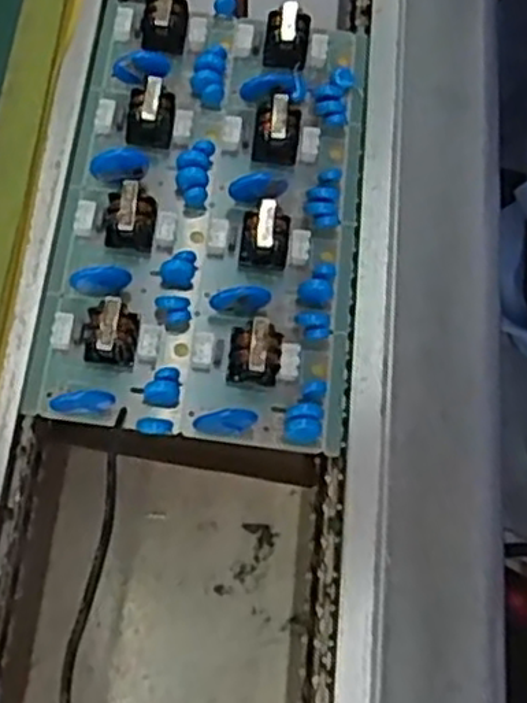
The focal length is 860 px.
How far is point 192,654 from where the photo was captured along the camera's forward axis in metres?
0.361

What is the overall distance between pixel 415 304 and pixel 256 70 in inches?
4.19

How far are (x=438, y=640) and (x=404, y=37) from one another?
0.201 meters

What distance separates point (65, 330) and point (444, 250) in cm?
12.9

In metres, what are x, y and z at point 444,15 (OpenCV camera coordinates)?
(0.067, -0.124, 0.309)

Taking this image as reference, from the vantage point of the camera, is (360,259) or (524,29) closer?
(360,259)

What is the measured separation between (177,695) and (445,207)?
214 mm

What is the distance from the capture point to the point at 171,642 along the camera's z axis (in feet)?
1.184

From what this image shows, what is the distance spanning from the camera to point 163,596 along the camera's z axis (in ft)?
1.197

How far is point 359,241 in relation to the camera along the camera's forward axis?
0.297m

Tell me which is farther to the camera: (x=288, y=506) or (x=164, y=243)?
(x=288, y=506)

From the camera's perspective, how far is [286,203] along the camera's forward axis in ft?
0.981

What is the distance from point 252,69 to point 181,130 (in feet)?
0.129

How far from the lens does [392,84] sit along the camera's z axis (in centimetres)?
30.5

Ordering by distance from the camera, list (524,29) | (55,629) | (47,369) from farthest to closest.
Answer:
(524,29), (55,629), (47,369)

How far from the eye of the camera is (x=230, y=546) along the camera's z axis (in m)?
0.372

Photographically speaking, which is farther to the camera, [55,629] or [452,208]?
[55,629]

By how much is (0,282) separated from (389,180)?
13.5 centimetres

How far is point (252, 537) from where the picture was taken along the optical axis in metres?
0.373

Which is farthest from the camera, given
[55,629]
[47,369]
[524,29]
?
[524,29]

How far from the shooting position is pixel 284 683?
36.4 cm

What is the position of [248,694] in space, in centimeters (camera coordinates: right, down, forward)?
(-0.7, 13.2, 36.2)

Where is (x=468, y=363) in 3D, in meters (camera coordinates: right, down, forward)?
(0.066, 0.003, 0.285)
